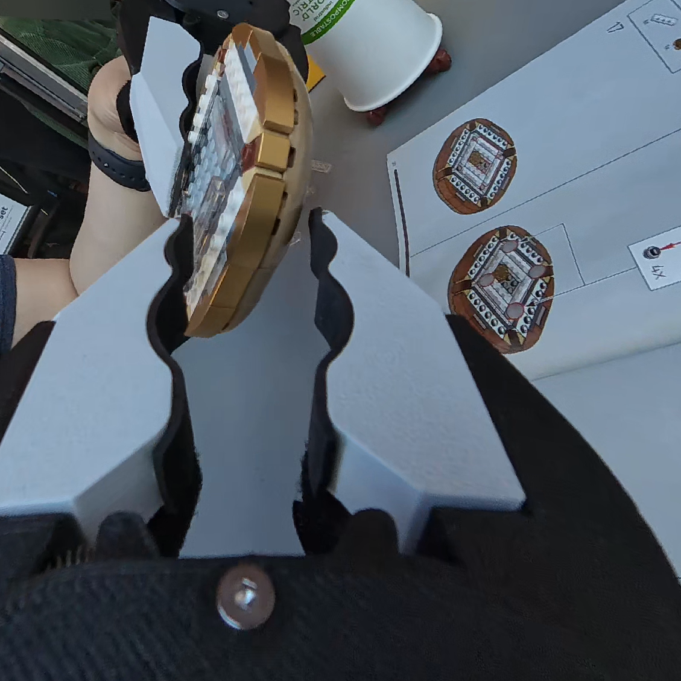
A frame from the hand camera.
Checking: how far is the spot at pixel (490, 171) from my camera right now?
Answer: Its depth is about 291 mm.
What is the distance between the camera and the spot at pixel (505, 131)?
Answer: The spot at pixel (505, 131) sits about 293 mm away.
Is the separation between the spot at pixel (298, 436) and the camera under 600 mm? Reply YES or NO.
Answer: YES.
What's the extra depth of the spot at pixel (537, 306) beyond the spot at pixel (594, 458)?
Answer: About 151 mm further away.
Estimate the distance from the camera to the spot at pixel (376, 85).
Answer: I'd estimate 338 mm.
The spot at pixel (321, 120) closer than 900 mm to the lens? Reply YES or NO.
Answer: YES.
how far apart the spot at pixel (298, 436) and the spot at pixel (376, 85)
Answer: That's roughly 251 mm.
